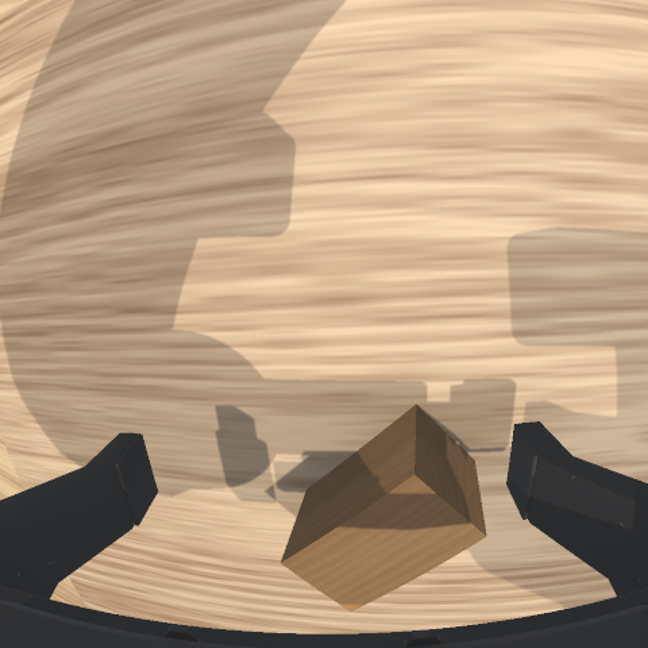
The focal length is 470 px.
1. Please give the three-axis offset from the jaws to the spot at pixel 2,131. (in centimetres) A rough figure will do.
left by 12, up by 10 and forward by 5
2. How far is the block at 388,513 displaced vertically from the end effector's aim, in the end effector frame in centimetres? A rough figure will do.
down by 1
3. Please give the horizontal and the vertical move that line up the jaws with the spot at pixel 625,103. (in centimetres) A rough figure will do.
right by 8 and up by 10
